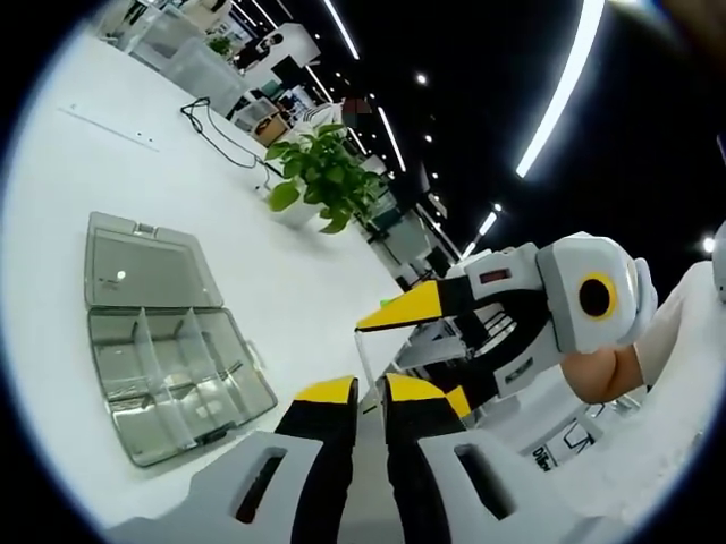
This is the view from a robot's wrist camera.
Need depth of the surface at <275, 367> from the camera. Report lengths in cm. It's 28.5 centimetres away.
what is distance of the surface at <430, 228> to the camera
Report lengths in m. Around 5.661 metres.
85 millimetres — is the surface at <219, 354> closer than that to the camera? No.
